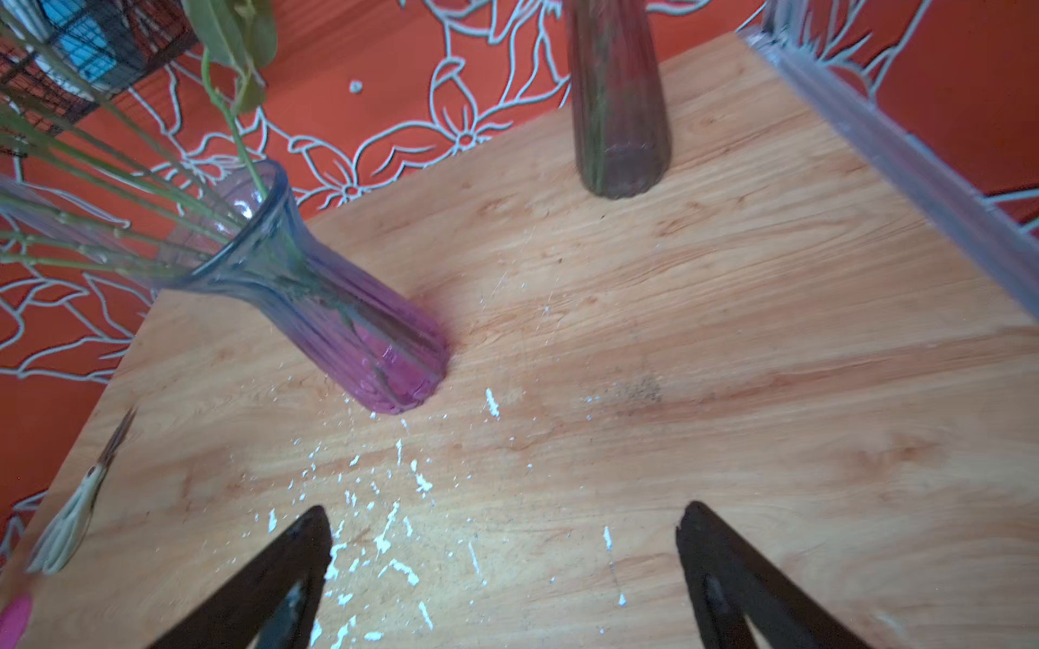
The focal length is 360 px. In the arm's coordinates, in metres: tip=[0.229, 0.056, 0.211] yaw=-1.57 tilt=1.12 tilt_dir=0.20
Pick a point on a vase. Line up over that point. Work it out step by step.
Vase: at (622, 133)
Going straight down, the gripper lands at: (617, 558)
Offset right in the picture ~ 0.075 m
Offset up in the picture ~ 0.323 m
Picture right, in the arm's axes = (cos(yaw), sin(yaw)) = (cos(-1.57), sin(-1.57)) = (0.001, -1.000)
Picture up, in the arm's axes = (-sin(yaw), cos(yaw)) = (1.000, 0.001)
Move = offset right * picture right + offset up * picture up = 0.075 * (0.001, -1.000) + 0.323 * (1.000, 0.001) = (0.323, -0.075) m
New position = tip + move = (0.229, 0.056) + (0.323, -0.075) = (0.552, -0.019) m
Length of the move = sqrt(0.323**2 + (-0.075)**2) = 0.332 m
Lined up to begin with (within 0.02 m)? 0.332 >= 0.02, so no
